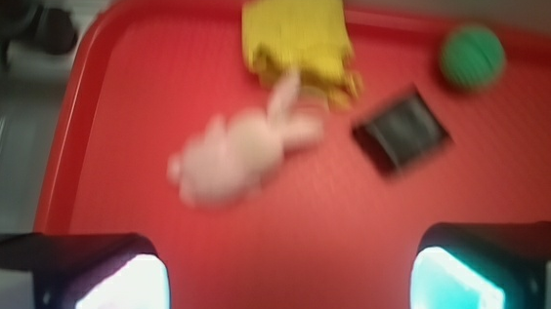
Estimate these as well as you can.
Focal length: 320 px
Input: Sweeping the gripper from the image's right edge toward its left edge, which object does it meet first, the mint-green knitted ball or the pale pink plush bunny?
Output: the mint-green knitted ball
Input: Suppose you trimmed away the left half of the picture. Would most of the mint-green knitted ball remain?
Output: yes
